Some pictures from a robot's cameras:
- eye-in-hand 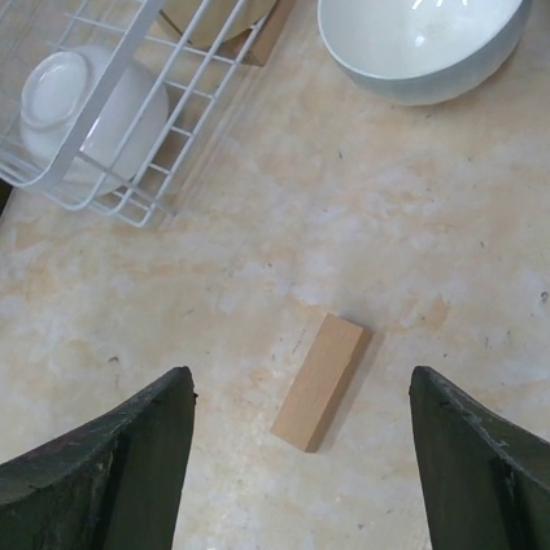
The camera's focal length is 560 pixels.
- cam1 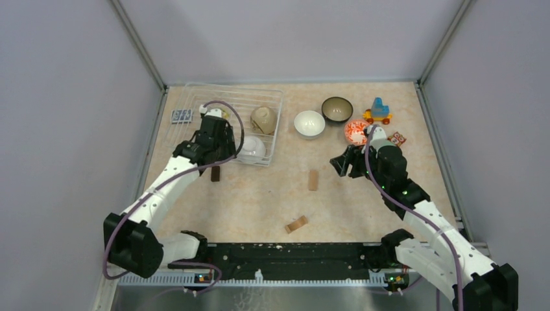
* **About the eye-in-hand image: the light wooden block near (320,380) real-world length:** 7 centimetres
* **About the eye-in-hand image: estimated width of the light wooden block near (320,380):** 3 centimetres
